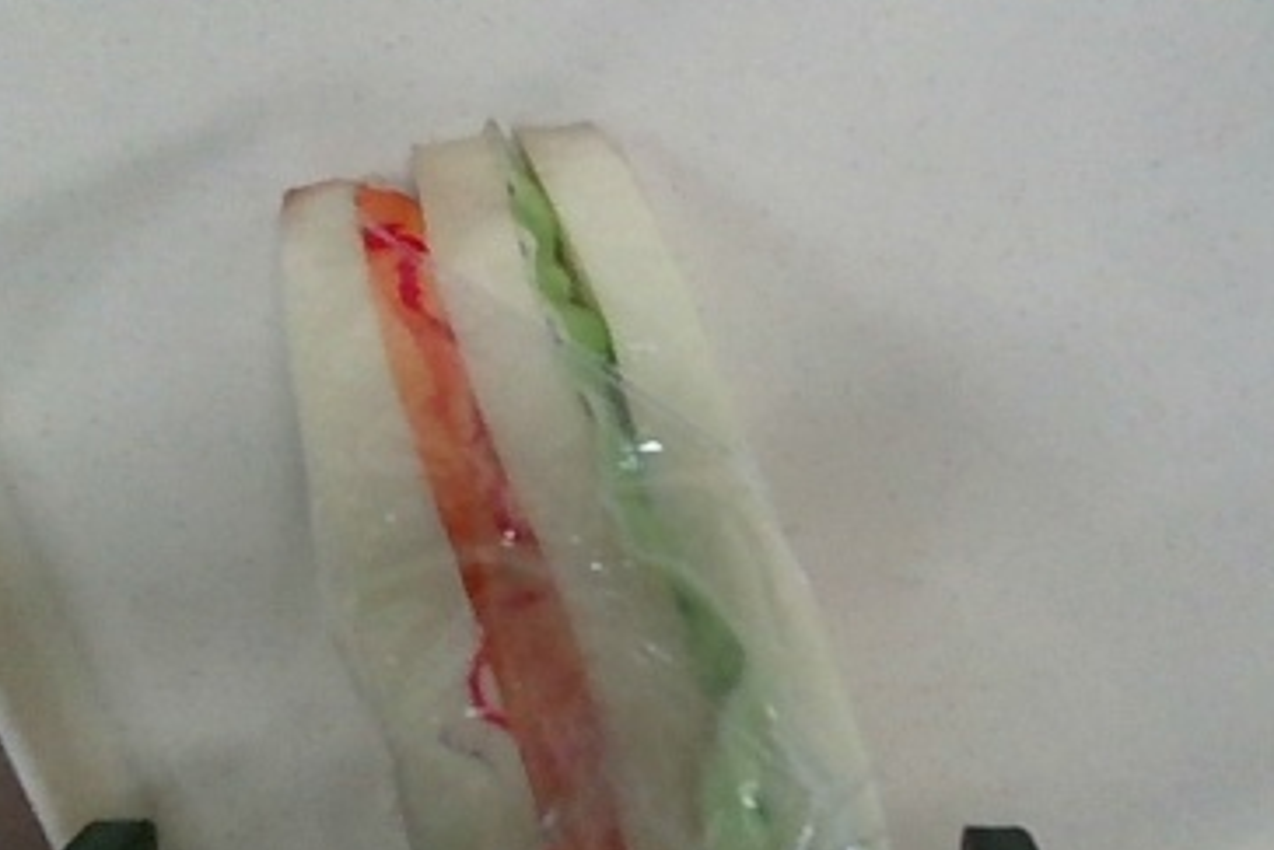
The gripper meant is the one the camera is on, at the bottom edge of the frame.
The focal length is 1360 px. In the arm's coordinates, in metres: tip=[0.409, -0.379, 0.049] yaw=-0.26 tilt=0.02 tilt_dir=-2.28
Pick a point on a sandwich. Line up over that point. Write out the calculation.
Sandwich: at (589, 715)
Where the gripper would land: (570, 848)
Offset right in the image ≈ 0.003 m
Offset up in the image ≈ 0.024 m
Image right, in the arm's axes = (cos(yaw), sin(yaw)) = (cos(-0.26), sin(-0.26)) = (0.966, -0.257)
Image up, in the arm's axes = (-sin(yaw), cos(yaw)) = (0.257, 0.966)
Move = offset right × image right + offset up × image up = 0.003 × (0.966, -0.257) + 0.024 × (0.257, 0.966) = (0.009, 0.022) m
New position = tip + move = (0.409, -0.379) + (0.009, 0.022) = (0.418, -0.357) m
Distance to move = √(0.009² + 0.022²) = 0.024 m
Lined up before the move (within 0.02 m)? 0.024 ≥ 0.02, so no
